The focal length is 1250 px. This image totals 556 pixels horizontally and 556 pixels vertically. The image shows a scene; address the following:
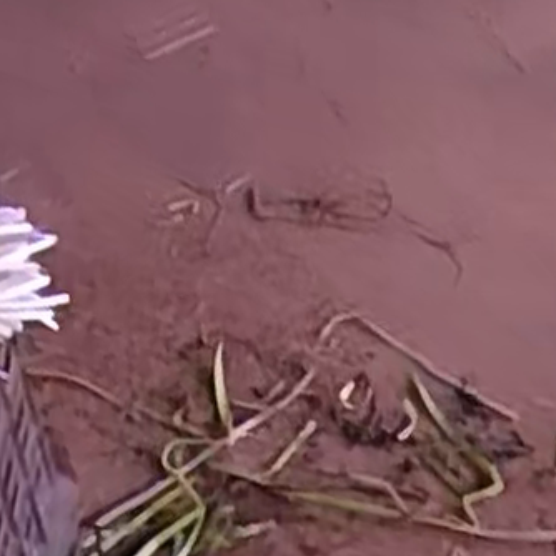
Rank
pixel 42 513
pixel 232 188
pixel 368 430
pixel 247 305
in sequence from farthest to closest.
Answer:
1. pixel 232 188
2. pixel 247 305
3. pixel 368 430
4. pixel 42 513

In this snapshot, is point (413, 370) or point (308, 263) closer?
point (413, 370)

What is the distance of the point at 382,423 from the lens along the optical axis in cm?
102.9

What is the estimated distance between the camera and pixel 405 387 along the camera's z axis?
1069mm

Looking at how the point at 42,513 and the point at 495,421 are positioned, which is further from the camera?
the point at 495,421

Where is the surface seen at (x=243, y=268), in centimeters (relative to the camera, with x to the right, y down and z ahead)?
(-3.4, -0.9, 124.5)

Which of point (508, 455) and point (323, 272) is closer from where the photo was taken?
point (508, 455)

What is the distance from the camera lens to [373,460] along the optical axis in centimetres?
100.2

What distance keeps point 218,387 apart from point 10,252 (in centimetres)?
44.1

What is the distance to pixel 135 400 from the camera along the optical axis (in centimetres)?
108.8

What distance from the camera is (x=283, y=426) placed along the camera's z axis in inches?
41.08

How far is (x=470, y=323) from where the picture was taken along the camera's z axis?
3.733ft

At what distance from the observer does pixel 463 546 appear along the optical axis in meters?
0.920

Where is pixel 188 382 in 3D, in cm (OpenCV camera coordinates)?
(-7.9, 9.2, 110.5)

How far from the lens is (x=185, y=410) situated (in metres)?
1.069

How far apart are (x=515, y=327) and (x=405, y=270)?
12.3cm

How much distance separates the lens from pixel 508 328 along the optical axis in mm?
1137

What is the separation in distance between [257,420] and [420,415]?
0.136m

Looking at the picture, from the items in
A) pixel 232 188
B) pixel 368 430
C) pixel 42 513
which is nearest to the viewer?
pixel 42 513

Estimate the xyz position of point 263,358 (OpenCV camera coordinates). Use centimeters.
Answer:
(-1.3, 7.3, 112.3)

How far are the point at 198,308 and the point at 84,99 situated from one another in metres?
0.606

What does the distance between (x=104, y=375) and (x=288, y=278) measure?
8.42 inches

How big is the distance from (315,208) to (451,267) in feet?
0.546
